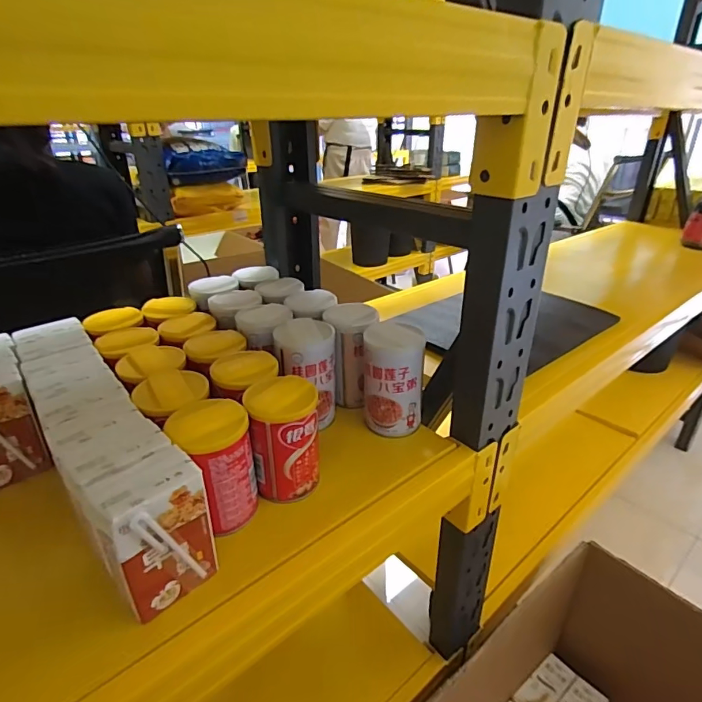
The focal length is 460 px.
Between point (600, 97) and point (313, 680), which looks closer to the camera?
point (600, 97)

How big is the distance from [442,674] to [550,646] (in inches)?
13.09

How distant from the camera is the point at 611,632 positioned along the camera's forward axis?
794 mm

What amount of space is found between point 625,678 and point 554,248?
131.9cm

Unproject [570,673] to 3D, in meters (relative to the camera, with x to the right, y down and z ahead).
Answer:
(0.396, 0.582, 0.835)

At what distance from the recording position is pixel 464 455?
0.486 meters

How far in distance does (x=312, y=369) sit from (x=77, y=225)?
28.85 inches

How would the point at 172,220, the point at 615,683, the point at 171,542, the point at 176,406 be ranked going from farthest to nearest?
the point at 172,220
the point at 615,683
the point at 176,406
the point at 171,542

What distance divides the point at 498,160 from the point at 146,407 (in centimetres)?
35.3

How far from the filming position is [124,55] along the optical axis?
0.177m

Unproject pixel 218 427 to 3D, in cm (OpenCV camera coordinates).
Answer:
(-10.6, 6.1, 37.1)

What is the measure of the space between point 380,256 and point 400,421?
5.933ft

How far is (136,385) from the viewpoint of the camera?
42.9 cm

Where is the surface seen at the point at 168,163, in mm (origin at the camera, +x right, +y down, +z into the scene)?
(-549, -561, 1388)

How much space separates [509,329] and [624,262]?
4.494ft

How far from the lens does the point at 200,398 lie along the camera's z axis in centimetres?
40.8

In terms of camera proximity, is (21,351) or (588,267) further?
(588,267)

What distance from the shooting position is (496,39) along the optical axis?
0.297m

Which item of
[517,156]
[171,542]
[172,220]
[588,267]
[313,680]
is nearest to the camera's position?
[171,542]

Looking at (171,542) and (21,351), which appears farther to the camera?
(21,351)

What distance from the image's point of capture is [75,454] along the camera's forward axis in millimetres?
333

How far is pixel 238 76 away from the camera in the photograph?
0.204 m

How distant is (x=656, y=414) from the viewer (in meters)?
1.372
